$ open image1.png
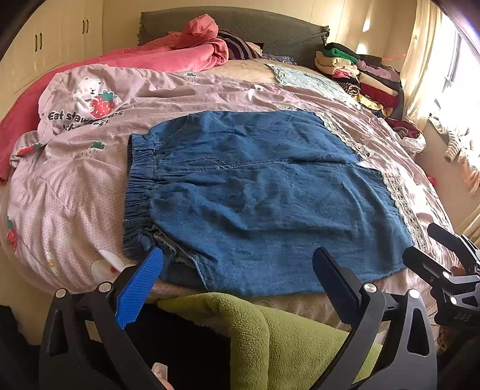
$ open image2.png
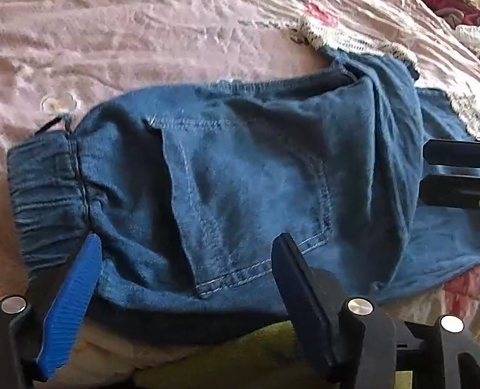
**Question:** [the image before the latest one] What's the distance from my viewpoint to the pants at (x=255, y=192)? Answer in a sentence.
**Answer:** The camera sees the pants at (x=255, y=192) at a depth of 228 millimeters.

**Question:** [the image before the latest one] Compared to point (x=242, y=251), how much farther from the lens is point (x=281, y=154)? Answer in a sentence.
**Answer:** The distance from the camera to point (x=281, y=154) exceeds that to point (x=242, y=251) by 102 millimeters.

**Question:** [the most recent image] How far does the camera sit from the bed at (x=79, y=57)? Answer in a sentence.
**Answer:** Seen from the camera, the bed at (x=79, y=57) lies at a depth of 268 millimeters.

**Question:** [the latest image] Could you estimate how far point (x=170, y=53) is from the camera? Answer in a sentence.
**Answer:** The range from the camera to point (x=170, y=53) is 299 millimeters.

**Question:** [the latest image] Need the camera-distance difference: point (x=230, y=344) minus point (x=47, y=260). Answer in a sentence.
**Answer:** Depth-wise, point (x=230, y=344) exceeds point (x=47, y=260) by 27 millimeters.

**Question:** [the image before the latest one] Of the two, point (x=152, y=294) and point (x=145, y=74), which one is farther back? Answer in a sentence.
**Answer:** Between point (x=152, y=294) and point (x=145, y=74), the one lying at greater depth is point (x=145, y=74).

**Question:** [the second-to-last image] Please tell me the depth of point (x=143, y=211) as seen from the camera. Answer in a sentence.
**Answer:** Looking through the camera, point (x=143, y=211) is about 181 millimeters away.

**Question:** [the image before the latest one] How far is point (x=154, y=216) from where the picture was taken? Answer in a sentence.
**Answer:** Point (x=154, y=216) lies at roughly 174 millimeters from the camera.

